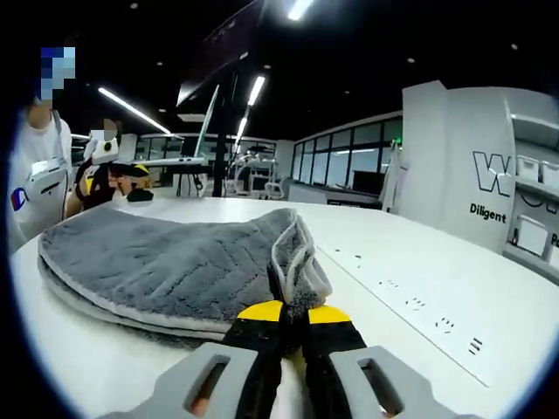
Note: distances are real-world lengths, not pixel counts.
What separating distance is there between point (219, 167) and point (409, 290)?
0.71 m

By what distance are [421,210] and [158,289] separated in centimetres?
254.4

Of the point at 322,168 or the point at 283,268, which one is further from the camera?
the point at 322,168

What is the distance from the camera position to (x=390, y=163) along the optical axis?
2145 millimetres

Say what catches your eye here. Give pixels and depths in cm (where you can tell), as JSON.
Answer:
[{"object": "white worktop", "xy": [410, 279], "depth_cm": 19.2}, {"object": "grey towel", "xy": [166, 266]}]

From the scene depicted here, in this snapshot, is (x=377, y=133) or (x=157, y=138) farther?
(x=157, y=138)

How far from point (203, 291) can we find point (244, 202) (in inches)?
21.00

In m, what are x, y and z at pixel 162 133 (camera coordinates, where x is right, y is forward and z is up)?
(-4.256, 4.515, 2.833)

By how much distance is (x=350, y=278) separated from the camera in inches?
7.63

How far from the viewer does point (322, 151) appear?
5.17m

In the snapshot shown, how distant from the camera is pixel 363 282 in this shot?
18.7cm

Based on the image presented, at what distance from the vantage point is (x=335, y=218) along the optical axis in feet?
1.71

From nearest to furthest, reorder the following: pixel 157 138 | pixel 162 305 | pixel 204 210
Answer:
pixel 162 305, pixel 204 210, pixel 157 138

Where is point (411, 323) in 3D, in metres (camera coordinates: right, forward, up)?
(0.104, 0.115, -0.091)

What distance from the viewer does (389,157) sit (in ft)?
10.45

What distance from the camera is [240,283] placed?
11.2cm

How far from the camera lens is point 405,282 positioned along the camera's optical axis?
186 millimetres

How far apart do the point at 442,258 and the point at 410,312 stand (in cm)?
23.5
